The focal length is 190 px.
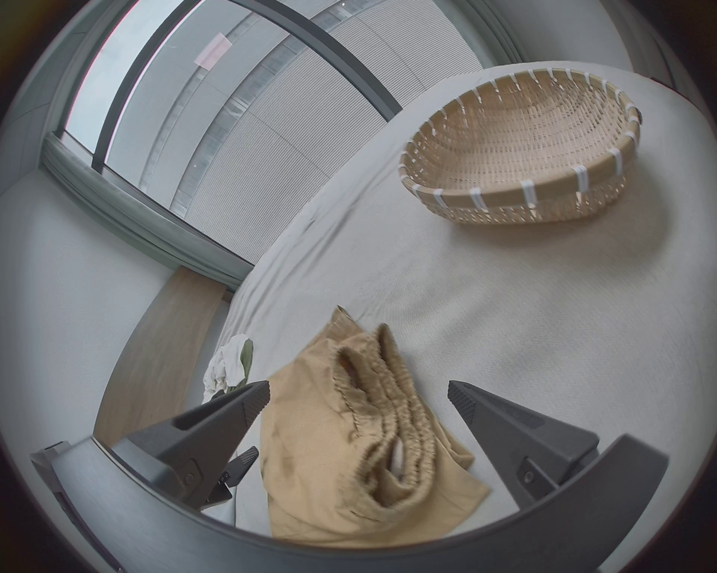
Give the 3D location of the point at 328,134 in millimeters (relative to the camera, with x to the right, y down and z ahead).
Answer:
(-169, -876, 928)

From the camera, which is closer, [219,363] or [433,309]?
[433,309]

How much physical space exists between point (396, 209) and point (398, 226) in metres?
0.049

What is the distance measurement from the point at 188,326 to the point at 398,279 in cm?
126.0

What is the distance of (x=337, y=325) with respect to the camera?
24.7cm

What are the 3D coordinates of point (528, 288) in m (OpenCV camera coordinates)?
(0.128, 0.002, 0.116)

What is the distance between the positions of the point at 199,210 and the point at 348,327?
1.425 metres

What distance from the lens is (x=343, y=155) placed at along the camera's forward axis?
100.7 cm

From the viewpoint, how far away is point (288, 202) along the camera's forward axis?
1113mm

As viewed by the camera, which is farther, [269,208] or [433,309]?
[269,208]

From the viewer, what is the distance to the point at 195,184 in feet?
3.007

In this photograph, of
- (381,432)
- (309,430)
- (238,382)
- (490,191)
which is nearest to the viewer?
(490,191)

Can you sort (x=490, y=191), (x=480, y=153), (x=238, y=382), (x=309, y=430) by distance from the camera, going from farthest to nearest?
(x=238, y=382), (x=480, y=153), (x=309, y=430), (x=490, y=191)

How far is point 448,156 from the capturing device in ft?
0.774

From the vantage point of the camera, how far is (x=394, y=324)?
20.1 centimetres

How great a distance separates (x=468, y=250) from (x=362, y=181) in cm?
43.8

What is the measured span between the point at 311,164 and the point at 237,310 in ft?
3.055

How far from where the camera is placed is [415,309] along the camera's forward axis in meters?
0.191

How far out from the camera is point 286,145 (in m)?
0.923

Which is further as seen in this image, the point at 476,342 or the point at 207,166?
the point at 207,166

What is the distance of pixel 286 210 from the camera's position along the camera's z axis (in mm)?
1139

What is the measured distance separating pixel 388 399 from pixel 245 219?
4.434 ft

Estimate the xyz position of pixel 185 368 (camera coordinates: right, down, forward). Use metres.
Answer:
(-0.892, 0.422, 0.749)
